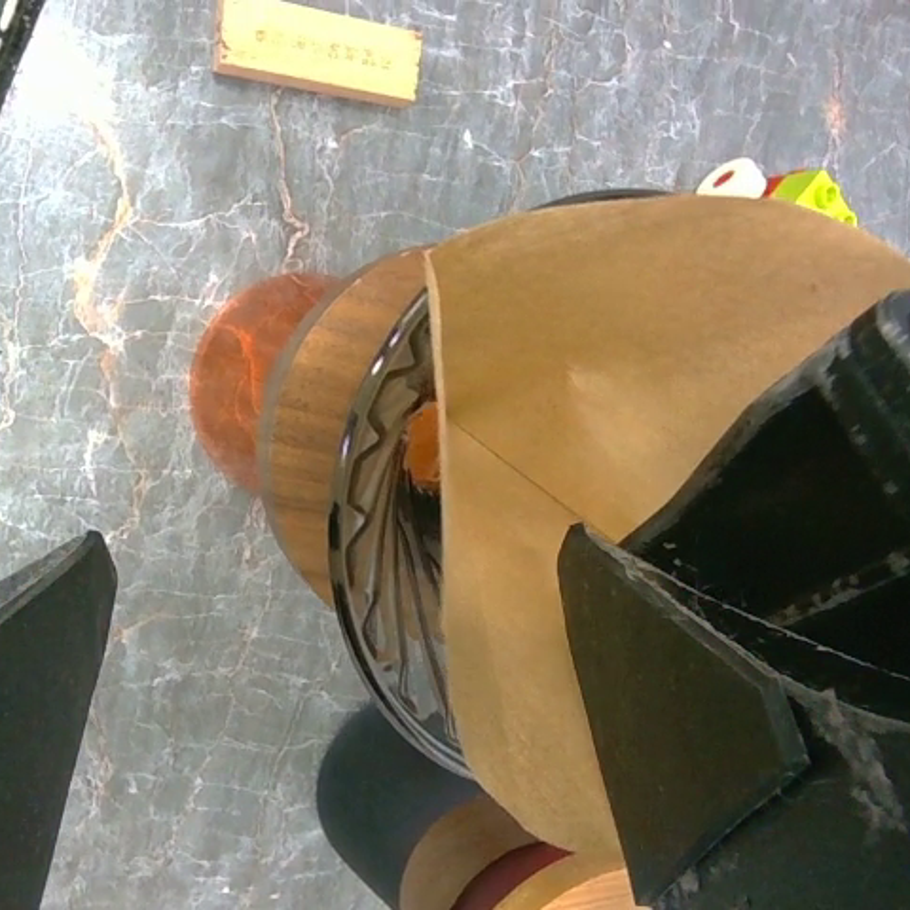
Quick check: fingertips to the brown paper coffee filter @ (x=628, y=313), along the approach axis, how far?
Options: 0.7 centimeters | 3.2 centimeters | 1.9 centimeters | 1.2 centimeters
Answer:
3.2 centimeters
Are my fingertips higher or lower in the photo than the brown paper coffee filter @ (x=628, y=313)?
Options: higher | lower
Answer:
lower
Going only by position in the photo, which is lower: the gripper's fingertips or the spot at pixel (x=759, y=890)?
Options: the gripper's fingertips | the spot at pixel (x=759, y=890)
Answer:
the spot at pixel (x=759, y=890)
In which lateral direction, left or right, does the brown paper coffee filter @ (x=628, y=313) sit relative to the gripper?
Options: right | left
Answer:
right
